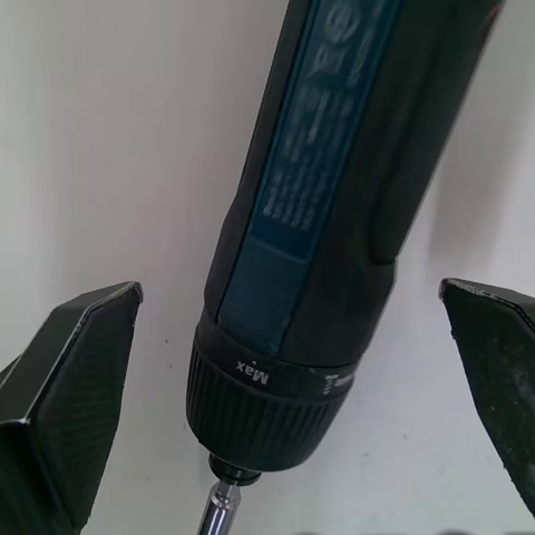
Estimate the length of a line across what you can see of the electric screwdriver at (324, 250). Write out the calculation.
Real size ≈ 3.6 cm
Endpoints: (228, 213), (393, 277)
Apparent size = √((393 − 228)² + (277 − 213)²) = 177 px
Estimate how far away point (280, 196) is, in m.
0.082
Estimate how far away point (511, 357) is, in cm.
7.5
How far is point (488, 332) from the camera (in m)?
0.082
